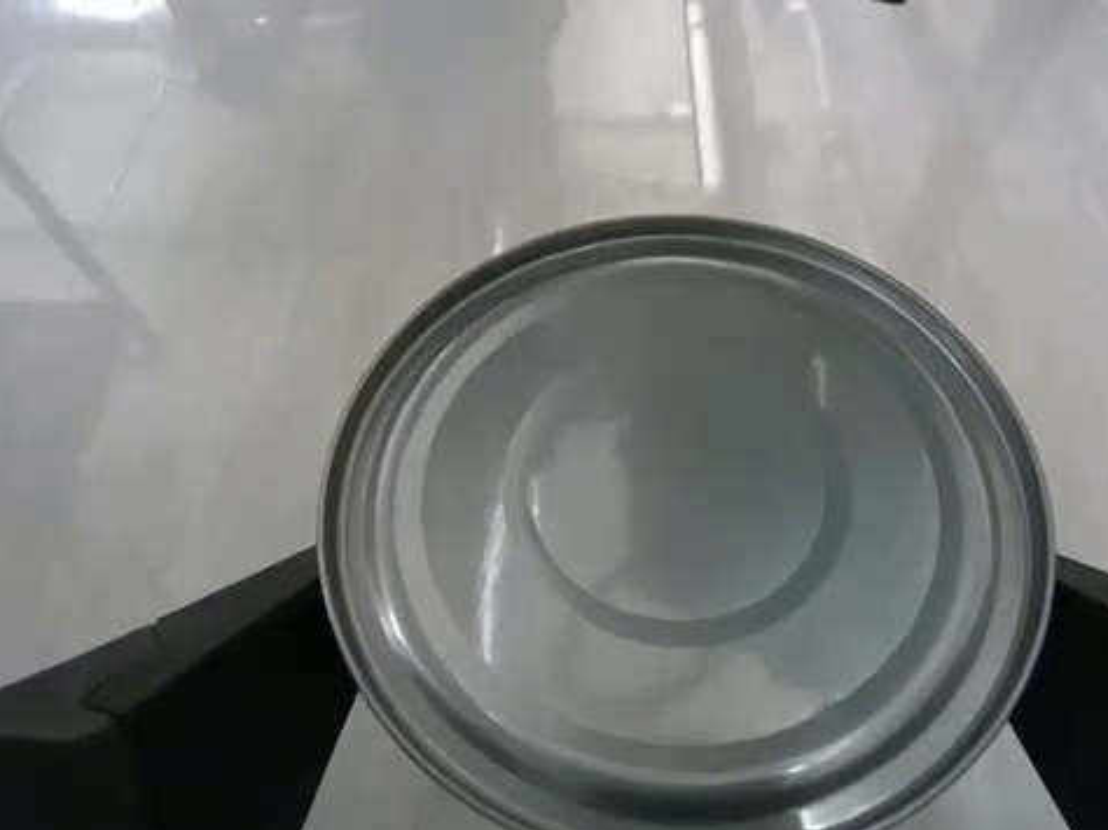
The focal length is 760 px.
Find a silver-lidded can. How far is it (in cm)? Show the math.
Position in the image: (686, 529)
Edges: (321, 529), (1050, 529)
Apparent size = 1050 - 321 = 729 px
Actual size ≈ 7.8 cm
Depth = focal length × actual size / apparent size = 760 × 7.8 / 729 = 8.1 cm
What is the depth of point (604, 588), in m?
0.08
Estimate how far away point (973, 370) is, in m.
0.09
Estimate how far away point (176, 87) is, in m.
0.23
